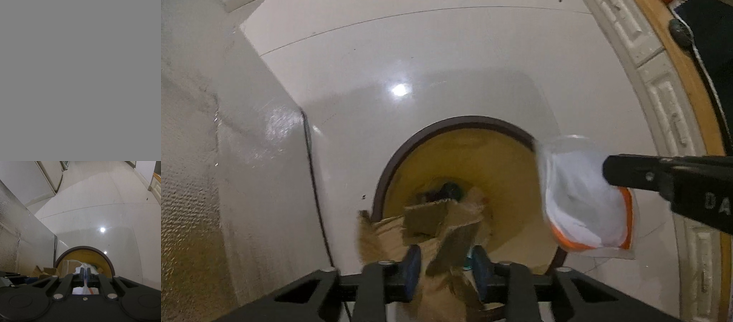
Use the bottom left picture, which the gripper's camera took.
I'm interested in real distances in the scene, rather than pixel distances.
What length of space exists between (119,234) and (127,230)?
6.8 cm

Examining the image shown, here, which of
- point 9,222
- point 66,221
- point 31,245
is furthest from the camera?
point 66,221

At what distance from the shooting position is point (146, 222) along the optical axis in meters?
0.588

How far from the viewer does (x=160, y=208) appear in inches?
23.30

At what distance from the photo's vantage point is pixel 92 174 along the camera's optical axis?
0.988m

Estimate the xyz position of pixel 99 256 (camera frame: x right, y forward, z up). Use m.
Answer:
(0.077, 0.370, -0.060)

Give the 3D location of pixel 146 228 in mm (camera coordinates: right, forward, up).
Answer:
(508, 575, 113)

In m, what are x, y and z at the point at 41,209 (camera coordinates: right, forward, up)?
(-0.446, 0.941, 0.371)

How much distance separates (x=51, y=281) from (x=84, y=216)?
71.0 cm

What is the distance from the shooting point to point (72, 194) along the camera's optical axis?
890 mm

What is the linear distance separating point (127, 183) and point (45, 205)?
0.969 m

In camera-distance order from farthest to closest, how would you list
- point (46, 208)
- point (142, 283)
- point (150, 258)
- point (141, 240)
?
1. point (46, 208)
2. point (141, 240)
3. point (150, 258)
4. point (142, 283)

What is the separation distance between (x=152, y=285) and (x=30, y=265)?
0.744 m

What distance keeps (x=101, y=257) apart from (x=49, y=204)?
86.7cm

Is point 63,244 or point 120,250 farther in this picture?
point 63,244

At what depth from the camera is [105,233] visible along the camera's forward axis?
0.645 m

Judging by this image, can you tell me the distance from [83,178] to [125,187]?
0.541 metres

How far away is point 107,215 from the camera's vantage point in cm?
69.6

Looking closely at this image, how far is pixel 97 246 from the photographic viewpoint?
0.625m

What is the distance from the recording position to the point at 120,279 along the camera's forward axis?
3.04 inches

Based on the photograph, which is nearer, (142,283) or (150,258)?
(142,283)

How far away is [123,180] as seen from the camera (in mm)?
824

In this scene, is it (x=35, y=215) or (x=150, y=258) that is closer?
(x=150, y=258)
